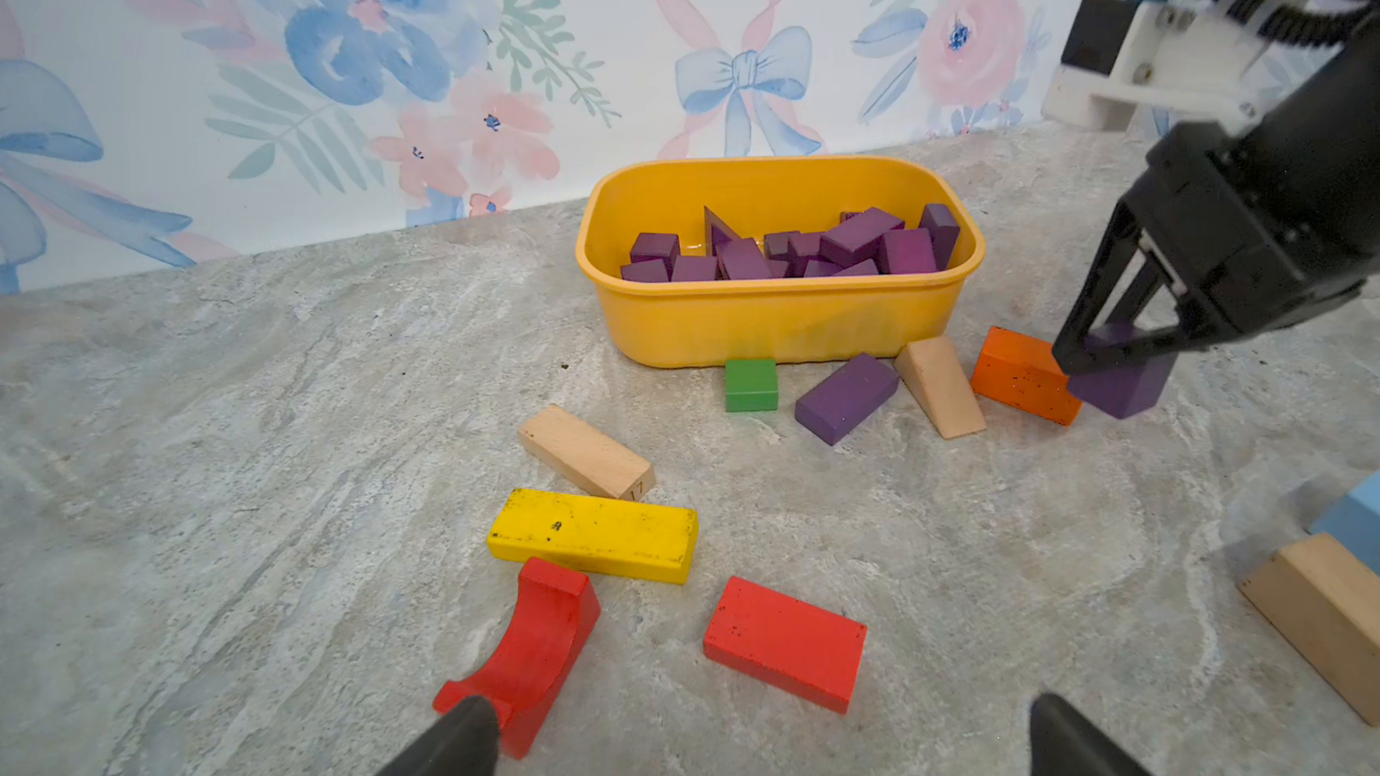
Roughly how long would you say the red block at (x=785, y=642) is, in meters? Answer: 0.059m
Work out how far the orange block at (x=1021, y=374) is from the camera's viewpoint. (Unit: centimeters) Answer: 31.2cm
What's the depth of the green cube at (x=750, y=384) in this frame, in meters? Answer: 0.318m
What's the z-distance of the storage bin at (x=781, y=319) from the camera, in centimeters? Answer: 31.6cm
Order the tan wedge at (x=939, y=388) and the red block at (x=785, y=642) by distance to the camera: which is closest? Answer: the red block
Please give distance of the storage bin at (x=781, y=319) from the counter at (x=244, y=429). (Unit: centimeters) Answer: 30.7cm
